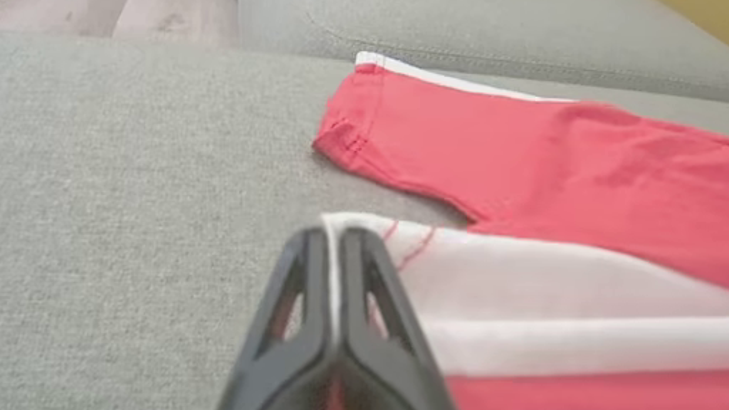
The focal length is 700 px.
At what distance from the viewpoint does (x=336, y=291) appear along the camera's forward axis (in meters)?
0.09

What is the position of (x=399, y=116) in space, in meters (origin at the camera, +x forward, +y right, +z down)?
(0.356, 0.018, -0.046)

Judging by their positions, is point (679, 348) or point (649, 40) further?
point (649, 40)

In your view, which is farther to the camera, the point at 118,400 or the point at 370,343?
the point at 118,400

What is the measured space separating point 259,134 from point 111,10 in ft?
4.59

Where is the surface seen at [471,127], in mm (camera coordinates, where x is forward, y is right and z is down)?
(352, 54, -39)

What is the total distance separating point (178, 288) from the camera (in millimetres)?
228

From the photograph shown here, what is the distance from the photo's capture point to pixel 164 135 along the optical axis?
308mm

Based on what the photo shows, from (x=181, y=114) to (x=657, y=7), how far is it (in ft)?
2.50

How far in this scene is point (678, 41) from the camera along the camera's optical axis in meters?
0.77

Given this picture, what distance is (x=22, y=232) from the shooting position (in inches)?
9.25

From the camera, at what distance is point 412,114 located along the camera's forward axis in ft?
1.18

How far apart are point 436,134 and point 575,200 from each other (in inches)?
2.92

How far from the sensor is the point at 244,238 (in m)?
0.26

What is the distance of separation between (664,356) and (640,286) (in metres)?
0.01

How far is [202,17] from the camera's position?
63.60 inches

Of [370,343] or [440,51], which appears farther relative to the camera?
[440,51]
